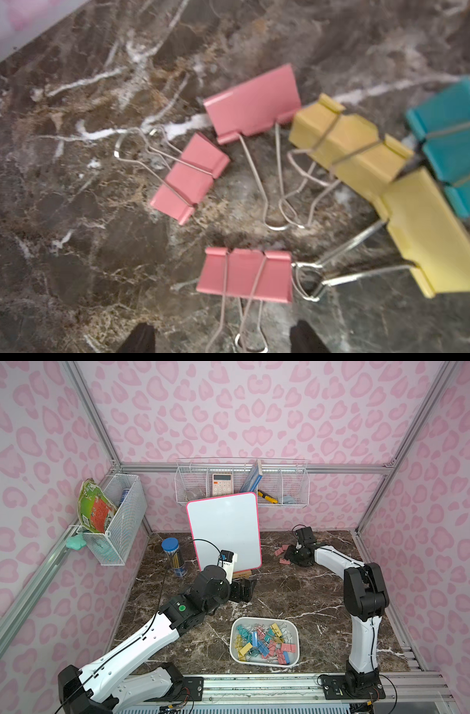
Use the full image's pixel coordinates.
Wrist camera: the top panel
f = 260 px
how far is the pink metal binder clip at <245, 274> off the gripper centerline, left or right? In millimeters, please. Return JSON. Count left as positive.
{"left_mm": -14}
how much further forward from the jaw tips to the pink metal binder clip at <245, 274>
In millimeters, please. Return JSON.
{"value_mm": 47}
